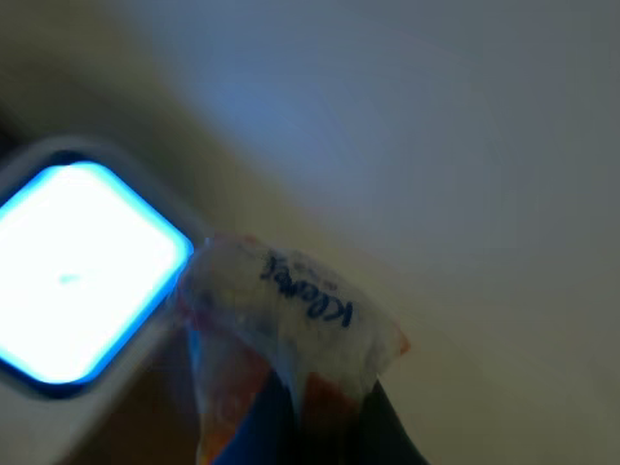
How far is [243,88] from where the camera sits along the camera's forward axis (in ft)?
0.598

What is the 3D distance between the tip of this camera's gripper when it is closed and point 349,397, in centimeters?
2.2

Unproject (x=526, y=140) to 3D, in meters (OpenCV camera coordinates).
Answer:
(0.080, -0.034, 0.153)

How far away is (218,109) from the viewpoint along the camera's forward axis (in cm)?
19.3

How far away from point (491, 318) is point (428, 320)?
0.033 meters

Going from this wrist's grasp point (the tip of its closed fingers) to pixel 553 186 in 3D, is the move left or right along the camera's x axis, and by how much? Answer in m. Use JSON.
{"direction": "right", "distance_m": 0.093}

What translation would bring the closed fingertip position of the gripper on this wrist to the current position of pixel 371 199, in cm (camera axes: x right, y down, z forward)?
(2.8, -5.0, 9.9)

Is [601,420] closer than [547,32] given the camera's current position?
No

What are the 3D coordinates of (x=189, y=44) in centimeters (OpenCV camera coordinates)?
(-5.2, -8.0, 17.9)

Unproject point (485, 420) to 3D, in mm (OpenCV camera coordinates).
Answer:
(112, 121, 266)

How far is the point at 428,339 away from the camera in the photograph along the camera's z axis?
23.9 cm

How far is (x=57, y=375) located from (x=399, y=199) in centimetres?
15.6

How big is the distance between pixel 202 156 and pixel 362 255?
0.316 feet

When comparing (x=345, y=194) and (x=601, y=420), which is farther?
(x=601, y=420)

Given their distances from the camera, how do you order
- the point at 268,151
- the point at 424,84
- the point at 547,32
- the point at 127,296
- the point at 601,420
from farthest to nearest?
the point at 601,420
the point at 268,151
the point at 127,296
the point at 424,84
the point at 547,32

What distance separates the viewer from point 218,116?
196 millimetres

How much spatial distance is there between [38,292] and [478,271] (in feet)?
0.618

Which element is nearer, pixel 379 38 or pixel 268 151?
pixel 379 38

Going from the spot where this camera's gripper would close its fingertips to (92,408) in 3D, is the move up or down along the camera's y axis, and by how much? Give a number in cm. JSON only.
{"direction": "down", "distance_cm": 3.5}

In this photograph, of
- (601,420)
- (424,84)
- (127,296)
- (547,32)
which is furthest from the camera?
(601,420)

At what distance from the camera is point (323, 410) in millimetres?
74

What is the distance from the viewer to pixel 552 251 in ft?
0.577

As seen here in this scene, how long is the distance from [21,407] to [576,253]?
0.224 m

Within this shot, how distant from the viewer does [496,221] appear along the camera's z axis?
0.177 m

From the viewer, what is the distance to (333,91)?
0.550 ft

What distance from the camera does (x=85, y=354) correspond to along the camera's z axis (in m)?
0.167

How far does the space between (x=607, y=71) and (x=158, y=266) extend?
0.603 feet
